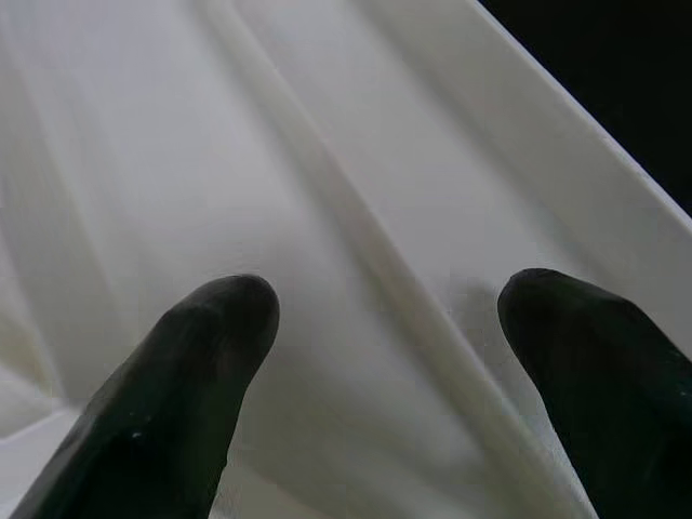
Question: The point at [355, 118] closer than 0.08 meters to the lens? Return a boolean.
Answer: false

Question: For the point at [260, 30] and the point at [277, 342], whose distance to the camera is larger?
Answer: Out of the point at [260, 30] and the point at [277, 342], the one further from the camera is the point at [260, 30].

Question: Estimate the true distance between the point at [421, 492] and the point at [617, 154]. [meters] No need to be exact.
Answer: In the real scene, the point at [421, 492] and the point at [617, 154] are separated by 0.09 meters, point to point.

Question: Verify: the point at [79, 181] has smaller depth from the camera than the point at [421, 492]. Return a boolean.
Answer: false

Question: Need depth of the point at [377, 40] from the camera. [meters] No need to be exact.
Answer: The image puts the point at [377, 40] at a depth of 0.14 meters.

